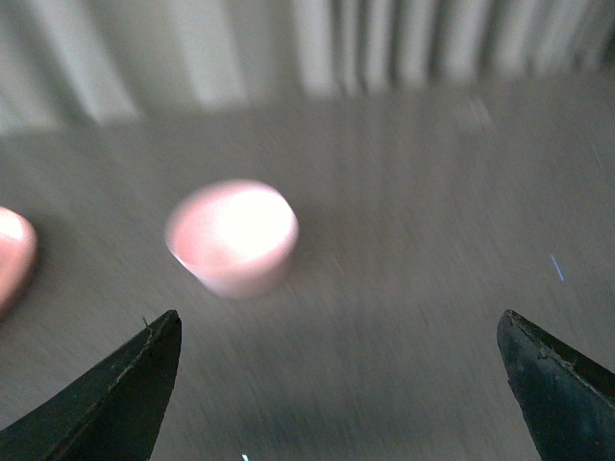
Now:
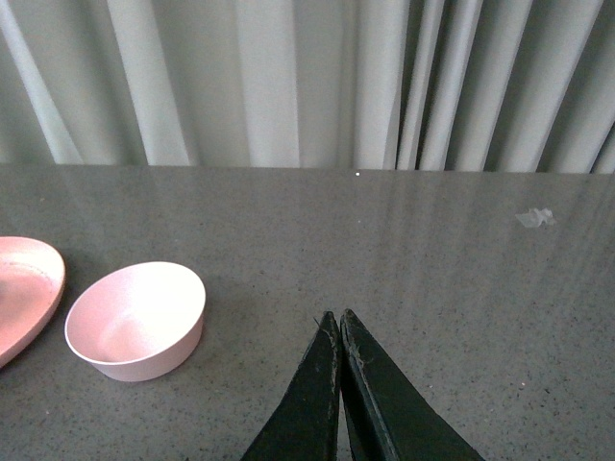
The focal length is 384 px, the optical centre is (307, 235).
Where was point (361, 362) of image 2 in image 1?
on the gripper
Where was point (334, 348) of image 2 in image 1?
on the gripper
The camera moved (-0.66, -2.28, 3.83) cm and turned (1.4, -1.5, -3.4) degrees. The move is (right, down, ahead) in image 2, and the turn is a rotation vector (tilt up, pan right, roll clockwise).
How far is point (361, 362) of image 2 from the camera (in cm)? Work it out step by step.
In image 1: it moves with the camera, so can't triangulate
Depth by eye: about 7.8 cm
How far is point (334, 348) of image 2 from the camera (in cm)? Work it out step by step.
In image 1: it moves with the camera, so can't triangulate
Depth by eye: about 8.2 cm
